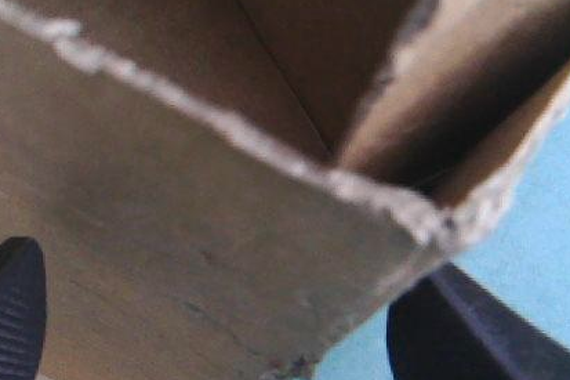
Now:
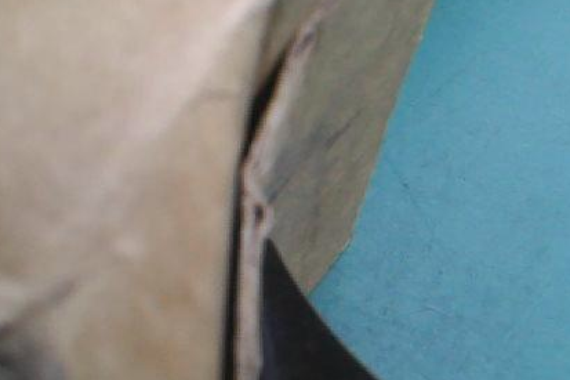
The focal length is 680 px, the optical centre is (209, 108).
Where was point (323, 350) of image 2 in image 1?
on the gripper
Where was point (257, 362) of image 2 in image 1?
moved
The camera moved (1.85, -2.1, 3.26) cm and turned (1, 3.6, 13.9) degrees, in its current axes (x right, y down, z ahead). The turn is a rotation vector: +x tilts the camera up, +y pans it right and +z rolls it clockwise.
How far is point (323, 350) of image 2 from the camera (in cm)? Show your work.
Same point in image 1: it moves with the camera, so can't triangulate
Estimated depth ≈ 8.4 cm
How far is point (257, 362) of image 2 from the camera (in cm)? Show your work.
Same point in image 1: it moved, so can't triangulate
Estimated depth ≈ 8.1 cm
